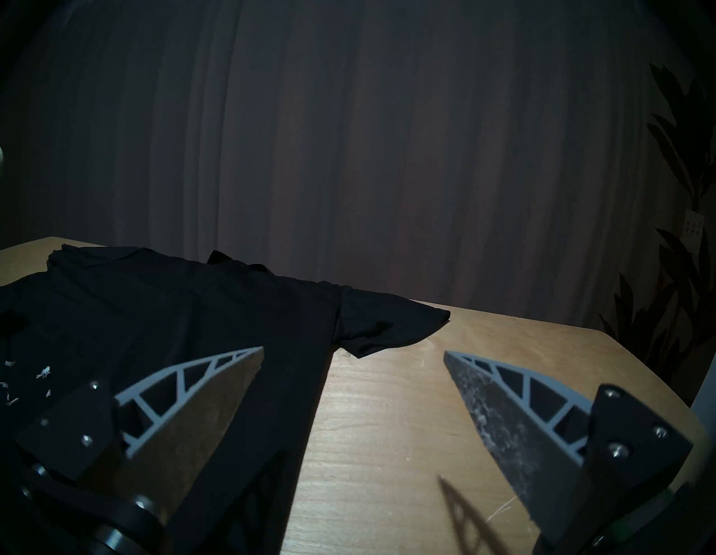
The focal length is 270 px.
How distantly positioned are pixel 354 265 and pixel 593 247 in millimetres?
879

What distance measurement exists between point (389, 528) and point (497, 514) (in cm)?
6.2

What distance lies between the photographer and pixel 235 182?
39.76 inches

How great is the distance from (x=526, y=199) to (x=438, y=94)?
0.462 m

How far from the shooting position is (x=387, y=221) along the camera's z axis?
1008 millimetres

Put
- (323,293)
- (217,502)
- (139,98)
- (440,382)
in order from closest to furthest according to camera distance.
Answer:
(217,502), (440,382), (323,293), (139,98)

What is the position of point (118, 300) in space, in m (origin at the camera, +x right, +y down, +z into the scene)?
(-0.274, 0.030, 0.281)

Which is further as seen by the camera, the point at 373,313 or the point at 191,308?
the point at 373,313

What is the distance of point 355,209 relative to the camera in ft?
3.327

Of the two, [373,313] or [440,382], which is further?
[373,313]

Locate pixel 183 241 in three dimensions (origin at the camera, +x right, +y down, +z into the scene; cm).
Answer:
(-71.5, -14.4, 108.8)

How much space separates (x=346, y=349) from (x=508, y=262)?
0.874 metres

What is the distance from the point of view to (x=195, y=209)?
1.044 metres

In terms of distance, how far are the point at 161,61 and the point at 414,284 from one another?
1391 mm

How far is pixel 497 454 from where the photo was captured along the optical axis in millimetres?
72

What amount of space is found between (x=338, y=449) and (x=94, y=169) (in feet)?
5.267

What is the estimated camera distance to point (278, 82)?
913 millimetres

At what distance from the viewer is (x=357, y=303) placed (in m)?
0.364

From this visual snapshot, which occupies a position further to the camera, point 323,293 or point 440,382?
point 323,293

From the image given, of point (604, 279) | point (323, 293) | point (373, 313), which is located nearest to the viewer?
point (373, 313)

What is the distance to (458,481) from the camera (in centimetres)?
14.5

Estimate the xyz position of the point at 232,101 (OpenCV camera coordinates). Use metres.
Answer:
(-0.451, -0.649, 0.930)

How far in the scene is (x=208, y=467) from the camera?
0.419 feet
